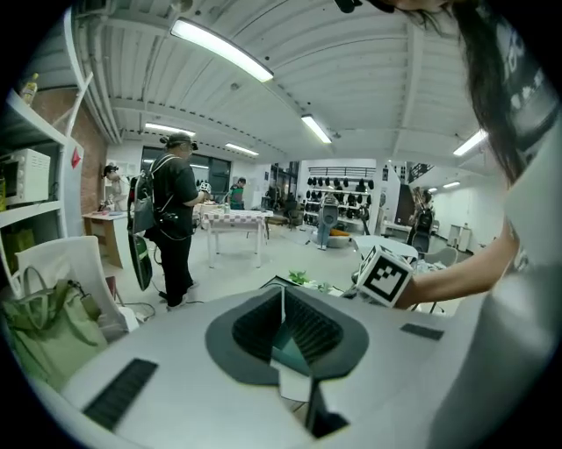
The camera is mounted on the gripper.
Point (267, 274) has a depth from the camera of 1.75m.
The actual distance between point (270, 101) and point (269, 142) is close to 2.02m.
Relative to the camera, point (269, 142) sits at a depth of 3.89m.
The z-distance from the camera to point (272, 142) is 3.87m.
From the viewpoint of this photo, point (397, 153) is 2.69m away.
